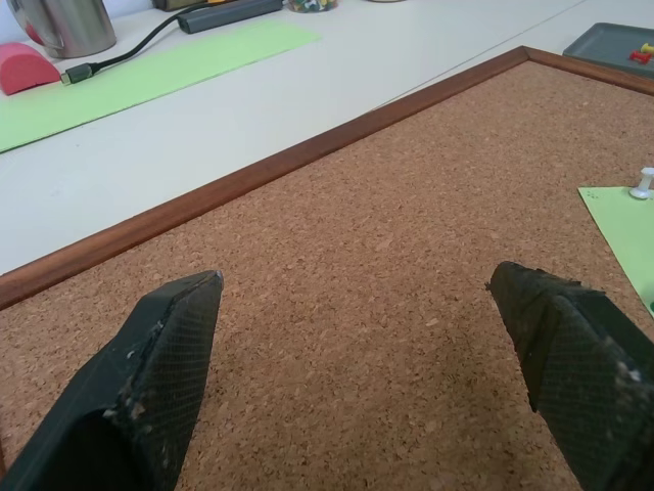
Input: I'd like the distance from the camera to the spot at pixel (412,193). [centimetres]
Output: About 19.0 centimetres.
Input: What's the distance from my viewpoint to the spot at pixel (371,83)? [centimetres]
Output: About 30.2 centimetres.
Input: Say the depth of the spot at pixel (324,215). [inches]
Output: About 7.2 inches.
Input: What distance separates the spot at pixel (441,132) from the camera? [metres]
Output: About 0.229 metres.
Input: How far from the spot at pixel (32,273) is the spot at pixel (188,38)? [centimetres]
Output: About 33.9 centimetres.
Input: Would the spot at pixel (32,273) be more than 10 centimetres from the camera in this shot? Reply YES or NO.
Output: YES.
